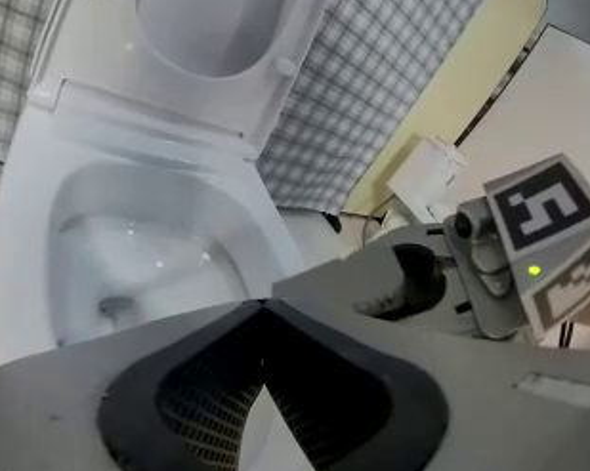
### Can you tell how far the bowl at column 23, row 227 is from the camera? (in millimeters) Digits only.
180

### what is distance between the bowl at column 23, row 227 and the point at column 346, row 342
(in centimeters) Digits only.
25.4

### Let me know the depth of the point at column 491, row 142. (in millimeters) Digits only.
1602

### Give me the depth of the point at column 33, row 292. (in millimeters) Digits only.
164

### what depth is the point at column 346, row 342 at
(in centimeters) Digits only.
8.2

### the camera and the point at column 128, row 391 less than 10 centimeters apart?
Yes

